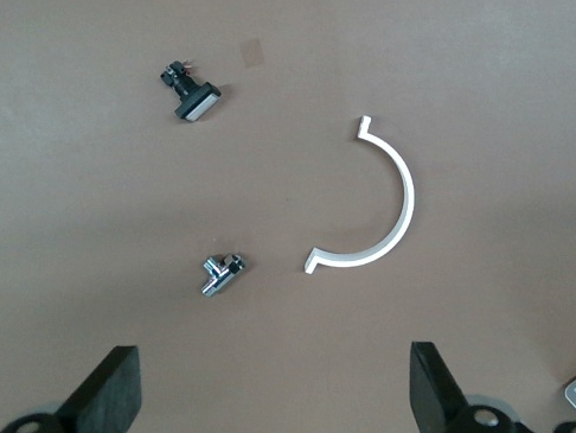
Input: If a plate must go to the left of both the small shiny metal fitting located at column 222, row 273 and the white curved strip located at column 319, row 258 in the image, which one must it go beside, the white curved strip located at column 319, row 258 or the small shiny metal fitting located at column 222, row 273?
Output: the small shiny metal fitting
Input: Suppose a coordinate system puts the white curved strip located at column 319, row 258 at a higher x than the small shiny metal fitting located at column 222, row 273. Toward which image side, left or right, does x increase?
Output: right
